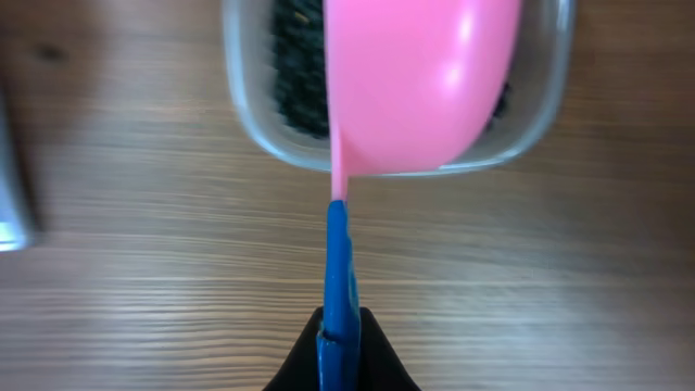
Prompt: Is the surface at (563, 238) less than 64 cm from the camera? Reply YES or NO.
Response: YES

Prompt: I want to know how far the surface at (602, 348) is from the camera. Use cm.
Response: 29.9 cm

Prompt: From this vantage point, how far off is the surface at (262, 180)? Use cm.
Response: 25.4 cm

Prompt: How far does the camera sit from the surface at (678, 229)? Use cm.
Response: 27.3 cm

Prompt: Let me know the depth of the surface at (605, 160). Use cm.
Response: 25.7 cm

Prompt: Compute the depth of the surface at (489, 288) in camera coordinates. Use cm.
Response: 28.1 cm

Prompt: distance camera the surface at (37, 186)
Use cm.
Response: 25.0 cm

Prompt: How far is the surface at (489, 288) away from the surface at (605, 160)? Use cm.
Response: 12.9 cm

